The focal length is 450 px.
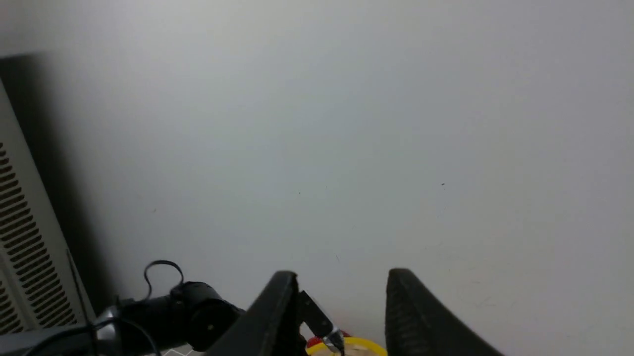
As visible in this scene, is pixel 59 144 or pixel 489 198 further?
pixel 59 144

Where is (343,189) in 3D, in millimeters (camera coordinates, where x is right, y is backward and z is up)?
(26, -714, -5)

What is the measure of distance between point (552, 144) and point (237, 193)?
0.530 metres

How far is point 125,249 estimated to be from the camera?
3.619 feet

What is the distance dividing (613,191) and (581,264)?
0.369ft

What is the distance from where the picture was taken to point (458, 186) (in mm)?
619

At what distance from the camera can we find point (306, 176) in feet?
2.418

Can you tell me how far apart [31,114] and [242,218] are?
0.607 metres

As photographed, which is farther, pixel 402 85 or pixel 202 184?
pixel 202 184

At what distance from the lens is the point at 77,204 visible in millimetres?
1116

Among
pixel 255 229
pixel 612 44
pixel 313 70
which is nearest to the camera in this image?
pixel 612 44

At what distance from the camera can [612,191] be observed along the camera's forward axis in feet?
1.735

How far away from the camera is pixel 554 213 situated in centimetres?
57.4

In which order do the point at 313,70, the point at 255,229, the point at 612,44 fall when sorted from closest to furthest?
1. the point at 612,44
2. the point at 313,70
3. the point at 255,229

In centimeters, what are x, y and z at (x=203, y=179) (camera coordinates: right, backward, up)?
(-23.5, -85.8, 1.2)

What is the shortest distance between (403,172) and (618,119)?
0.870 feet

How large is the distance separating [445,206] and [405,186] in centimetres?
6.4

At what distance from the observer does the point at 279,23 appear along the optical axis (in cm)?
63.2

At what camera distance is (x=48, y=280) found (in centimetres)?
104.3

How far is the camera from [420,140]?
614mm

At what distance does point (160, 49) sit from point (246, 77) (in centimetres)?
17.2

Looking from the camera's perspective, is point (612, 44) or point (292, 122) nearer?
point (612, 44)

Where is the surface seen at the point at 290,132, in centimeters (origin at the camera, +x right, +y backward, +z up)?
(-5.7, -71.1, 8.5)
